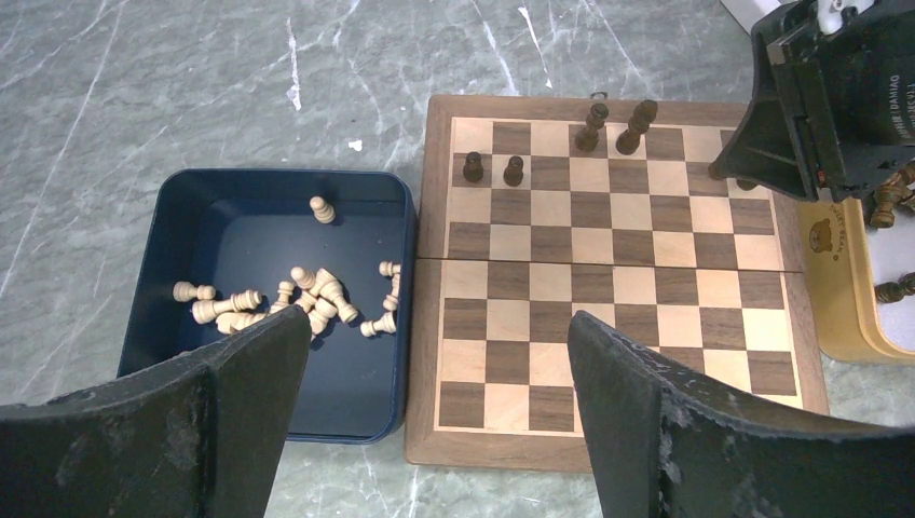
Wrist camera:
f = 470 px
the board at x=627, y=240 forward distance from tips along the approach axis (inches): 6.1
fingertip-to-yellow tray at x=840, y=274 lateral offset (inches; count right as positive): +11.0
the dark blue tray at x=236, y=231 left/right of gripper: left
the board side relative to gripper (left/right): right
